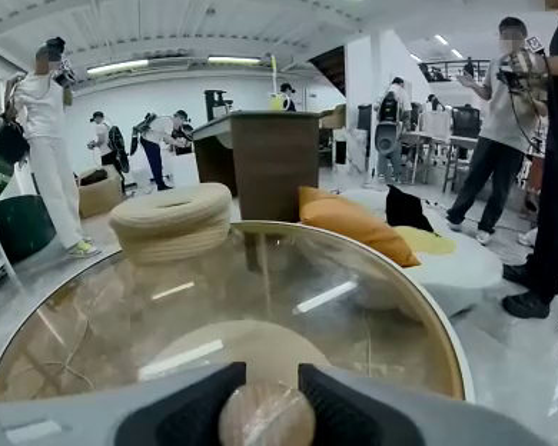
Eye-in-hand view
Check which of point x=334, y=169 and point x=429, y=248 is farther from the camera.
point x=334, y=169

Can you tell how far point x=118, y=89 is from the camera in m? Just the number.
3.9

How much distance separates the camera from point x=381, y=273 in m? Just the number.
0.3

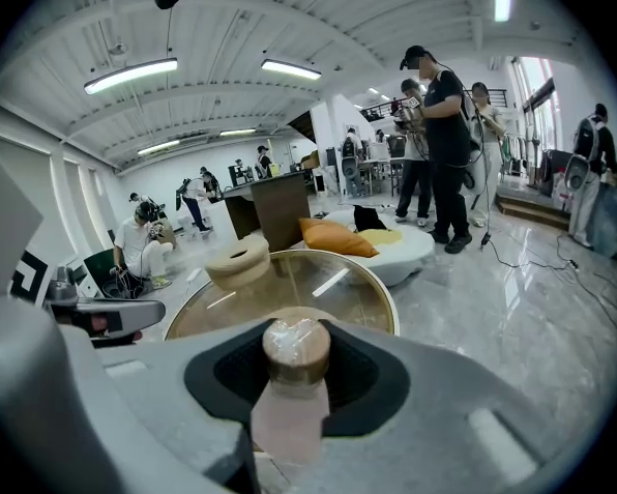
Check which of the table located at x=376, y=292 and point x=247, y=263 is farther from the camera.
point x=247, y=263

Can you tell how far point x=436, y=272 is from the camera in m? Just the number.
0.9

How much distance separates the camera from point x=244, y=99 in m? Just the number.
2.7

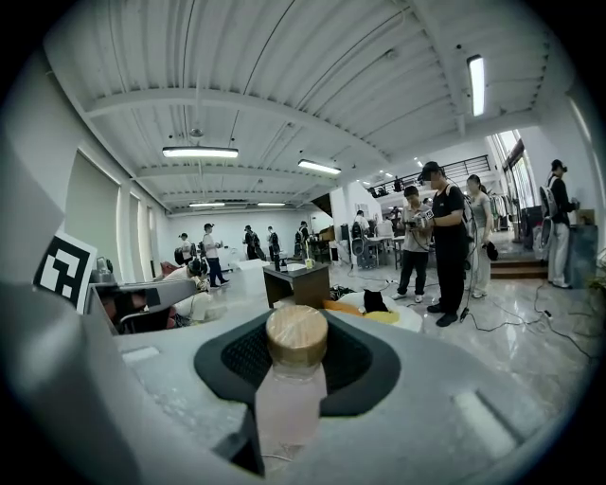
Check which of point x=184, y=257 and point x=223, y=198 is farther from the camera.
point x=223, y=198

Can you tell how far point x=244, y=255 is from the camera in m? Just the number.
5.4

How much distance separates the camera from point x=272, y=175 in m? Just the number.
3.4

